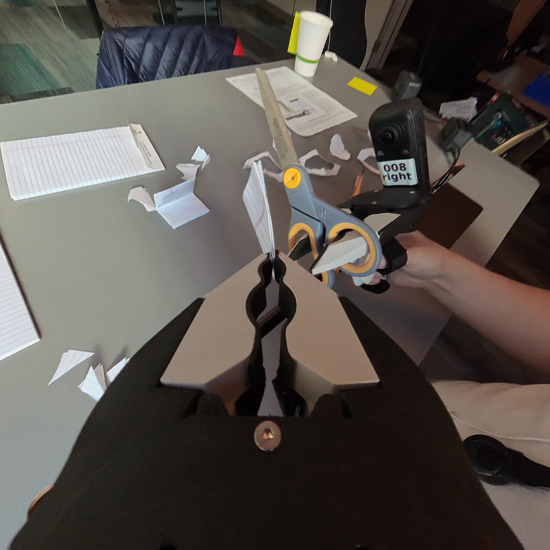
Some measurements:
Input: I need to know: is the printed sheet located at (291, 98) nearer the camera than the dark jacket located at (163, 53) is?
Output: yes
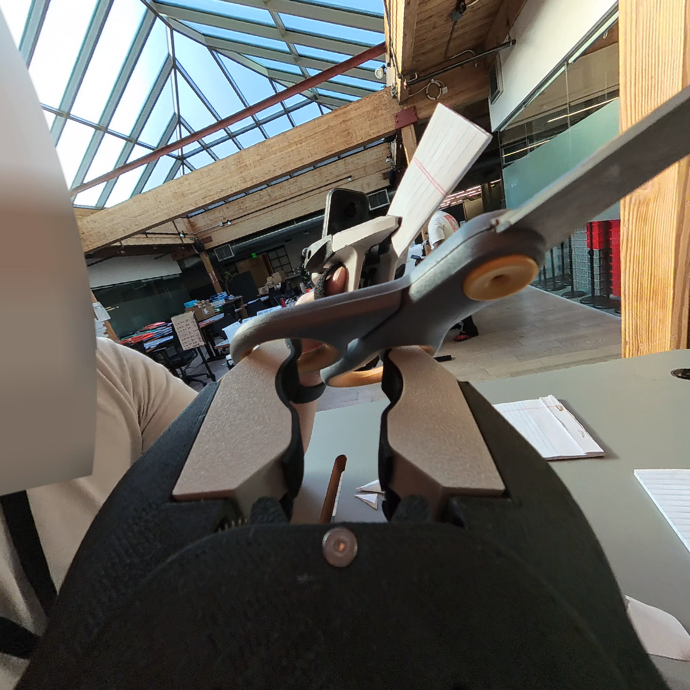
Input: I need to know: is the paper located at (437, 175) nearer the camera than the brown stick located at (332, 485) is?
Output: yes
